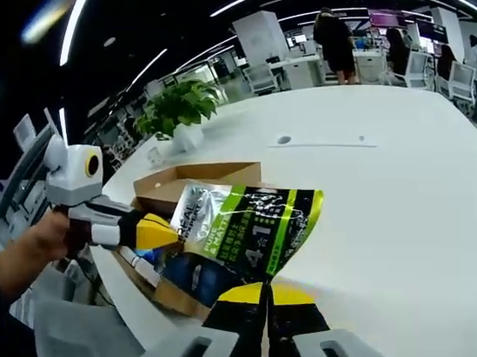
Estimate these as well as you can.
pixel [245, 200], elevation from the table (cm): 13.7
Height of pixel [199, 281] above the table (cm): 11.7
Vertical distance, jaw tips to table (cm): 11.8
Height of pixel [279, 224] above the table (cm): 13.1
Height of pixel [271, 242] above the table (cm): 12.7
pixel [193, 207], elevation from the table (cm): 13.5
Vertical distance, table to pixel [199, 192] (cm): 14.2
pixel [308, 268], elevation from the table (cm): 0.0
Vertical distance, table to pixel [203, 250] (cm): 12.5
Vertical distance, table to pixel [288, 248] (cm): 12.5
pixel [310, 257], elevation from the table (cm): 0.0
